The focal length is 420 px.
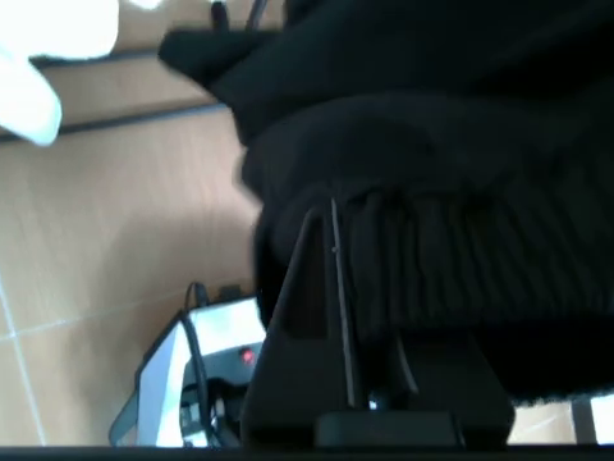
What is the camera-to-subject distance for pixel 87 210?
1096 mm

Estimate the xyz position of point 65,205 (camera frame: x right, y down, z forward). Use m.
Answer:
(-0.615, -0.064, 1.082)

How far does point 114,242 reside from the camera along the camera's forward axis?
111.3 centimetres

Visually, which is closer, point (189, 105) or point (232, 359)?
point (232, 359)

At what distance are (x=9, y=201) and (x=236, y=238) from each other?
56.0 centimetres

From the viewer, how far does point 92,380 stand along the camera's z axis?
109.1cm

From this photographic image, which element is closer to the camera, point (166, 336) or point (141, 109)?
point (166, 336)

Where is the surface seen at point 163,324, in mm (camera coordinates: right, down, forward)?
(-389, 253, 1141)

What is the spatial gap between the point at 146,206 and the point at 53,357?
443 millimetres

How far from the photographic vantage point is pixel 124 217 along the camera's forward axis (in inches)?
44.15

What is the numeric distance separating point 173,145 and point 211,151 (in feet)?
0.338

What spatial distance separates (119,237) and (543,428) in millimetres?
1580

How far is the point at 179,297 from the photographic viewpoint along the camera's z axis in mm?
1156

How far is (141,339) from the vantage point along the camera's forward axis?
3.693 ft

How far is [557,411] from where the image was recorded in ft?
4.984

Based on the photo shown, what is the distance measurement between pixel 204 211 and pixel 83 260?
0.327 meters

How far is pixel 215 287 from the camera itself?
1.183m

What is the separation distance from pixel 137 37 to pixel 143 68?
81mm

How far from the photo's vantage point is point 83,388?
3.558 ft

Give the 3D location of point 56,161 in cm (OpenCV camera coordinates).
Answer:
(-63.5, -17.4, 107.7)

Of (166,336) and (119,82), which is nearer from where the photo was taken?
(166,336)
